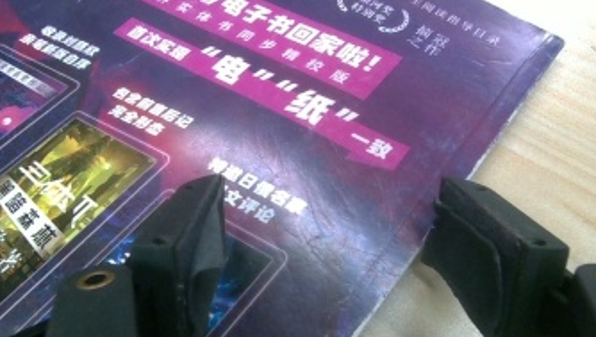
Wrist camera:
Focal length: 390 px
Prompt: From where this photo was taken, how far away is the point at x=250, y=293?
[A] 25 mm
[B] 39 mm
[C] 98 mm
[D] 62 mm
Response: C

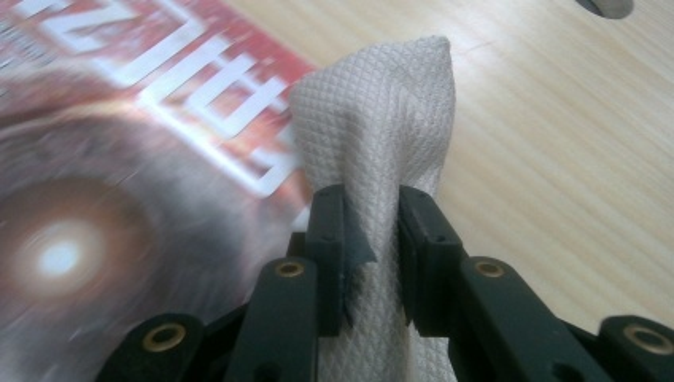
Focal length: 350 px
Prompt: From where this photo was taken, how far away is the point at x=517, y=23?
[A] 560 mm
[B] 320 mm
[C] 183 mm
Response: C

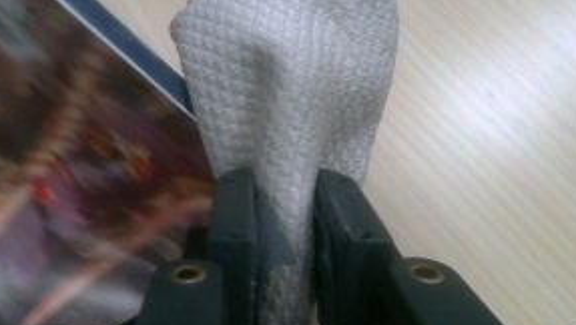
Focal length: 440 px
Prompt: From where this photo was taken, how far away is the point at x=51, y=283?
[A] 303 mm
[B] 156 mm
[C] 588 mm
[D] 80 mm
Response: B

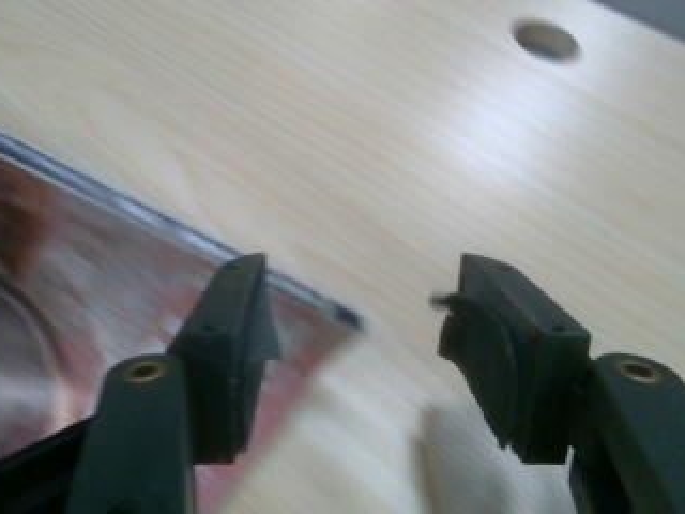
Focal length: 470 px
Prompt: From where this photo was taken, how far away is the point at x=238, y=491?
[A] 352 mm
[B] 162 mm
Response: B

